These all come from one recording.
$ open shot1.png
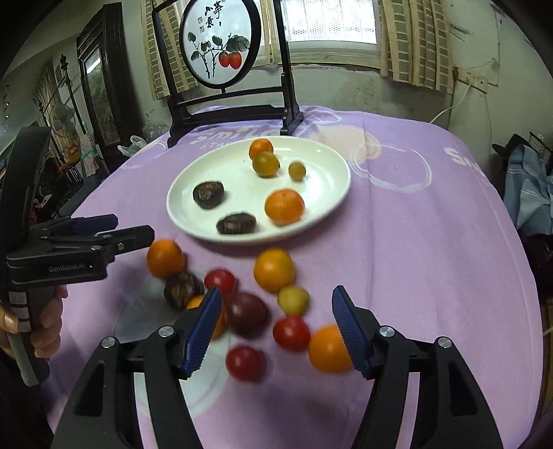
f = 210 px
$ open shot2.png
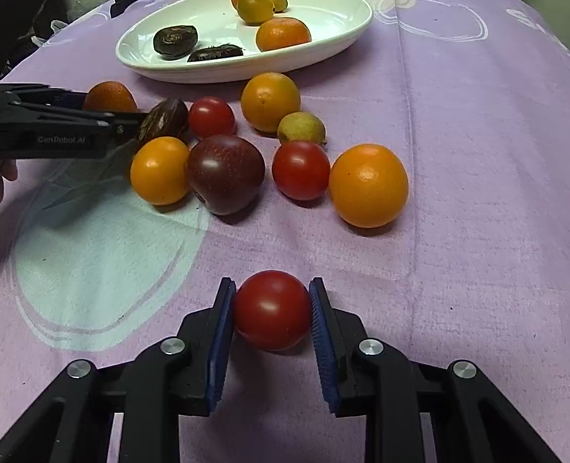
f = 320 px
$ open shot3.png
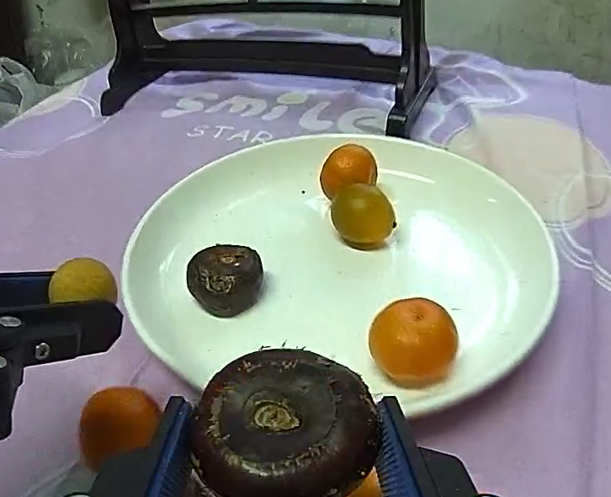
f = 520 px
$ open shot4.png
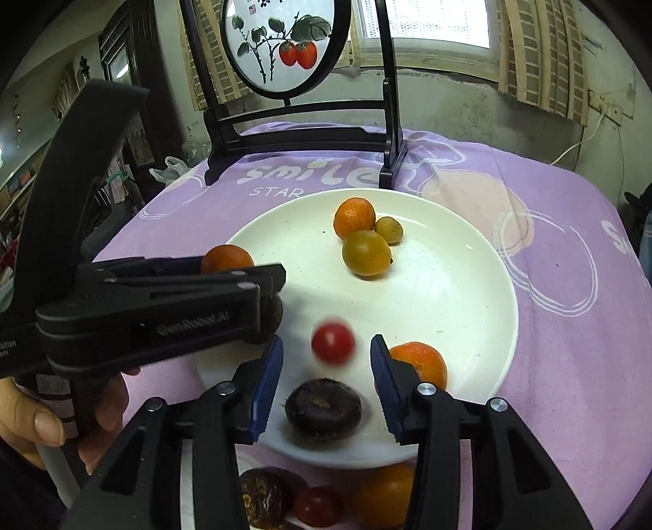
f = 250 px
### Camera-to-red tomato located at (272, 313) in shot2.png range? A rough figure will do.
I'd estimate 0.11 metres.

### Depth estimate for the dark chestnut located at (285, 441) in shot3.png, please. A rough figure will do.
About 0.10 metres from the camera.

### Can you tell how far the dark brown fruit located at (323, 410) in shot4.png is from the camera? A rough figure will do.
Somewhere near 0.12 metres.

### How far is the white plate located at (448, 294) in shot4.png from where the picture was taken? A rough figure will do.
Looks like 0.19 metres.

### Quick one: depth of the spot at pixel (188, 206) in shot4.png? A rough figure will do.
0.37 metres or so.

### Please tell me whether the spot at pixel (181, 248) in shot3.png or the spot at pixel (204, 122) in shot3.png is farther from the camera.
The spot at pixel (204, 122) in shot3.png is the more distant one.

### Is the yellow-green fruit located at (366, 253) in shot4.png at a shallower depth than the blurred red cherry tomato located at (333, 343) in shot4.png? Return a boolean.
False

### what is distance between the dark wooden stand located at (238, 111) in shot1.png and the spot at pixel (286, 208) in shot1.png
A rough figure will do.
approx 0.39 metres

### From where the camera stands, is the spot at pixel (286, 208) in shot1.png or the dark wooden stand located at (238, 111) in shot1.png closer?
The spot at pixel (286, 208) in shot1.png is the nearer one.

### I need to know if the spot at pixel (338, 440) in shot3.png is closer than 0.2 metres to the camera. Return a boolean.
True

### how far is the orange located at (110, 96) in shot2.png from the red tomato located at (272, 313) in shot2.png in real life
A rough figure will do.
Around 0.18 metres.

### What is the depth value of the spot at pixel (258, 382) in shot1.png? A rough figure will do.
Close to 0.14 metres.

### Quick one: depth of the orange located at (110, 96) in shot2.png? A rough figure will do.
Maybe 0.18 metres.

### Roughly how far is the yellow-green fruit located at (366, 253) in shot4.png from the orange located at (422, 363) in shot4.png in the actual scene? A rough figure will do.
Estimated: 0.10 metres.

